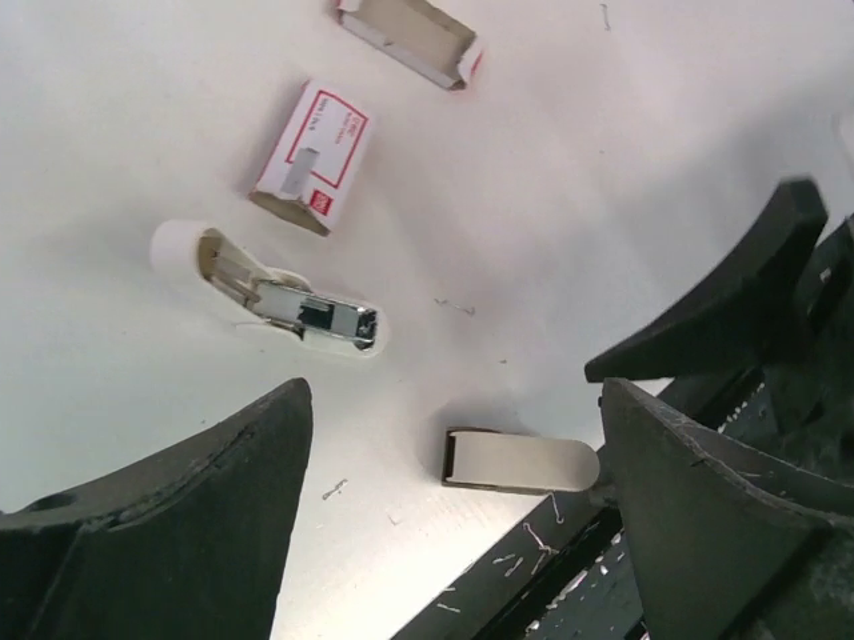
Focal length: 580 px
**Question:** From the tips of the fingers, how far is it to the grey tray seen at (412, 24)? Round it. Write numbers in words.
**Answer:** Twenty-five centimetres

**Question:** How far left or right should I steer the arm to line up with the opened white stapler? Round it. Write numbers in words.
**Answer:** Eight centimetres to the left

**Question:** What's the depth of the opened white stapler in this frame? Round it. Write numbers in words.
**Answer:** Twenty-four centimetres

